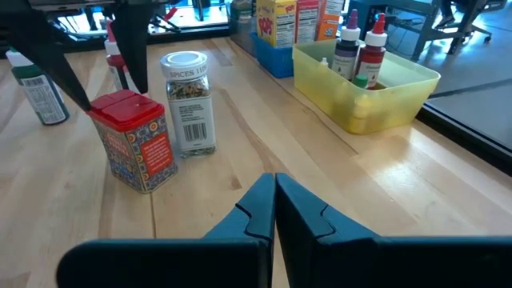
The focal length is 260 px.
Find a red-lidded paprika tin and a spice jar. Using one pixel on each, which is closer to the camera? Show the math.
Red-lidded paprika tin: pixel (126, 115), depth ≈ 21.6 cm
Spice jar: pixel (184, 64), depth ≈ 23.9 cm
Compare the depths: 21.6 < 23.9
Answer: red-lidded paprika tin
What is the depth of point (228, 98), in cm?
41.1
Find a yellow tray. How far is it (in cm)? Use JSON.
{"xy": [366, 111], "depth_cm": 30.9}
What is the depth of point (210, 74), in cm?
48.5
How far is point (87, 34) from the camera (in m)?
0.609
